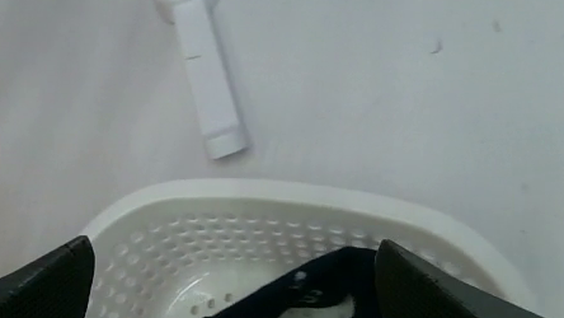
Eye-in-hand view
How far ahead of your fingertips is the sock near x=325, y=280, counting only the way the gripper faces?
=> 43 mm.
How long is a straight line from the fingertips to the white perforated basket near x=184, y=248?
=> 159 mm.
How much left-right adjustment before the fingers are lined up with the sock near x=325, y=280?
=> 44 mm right.
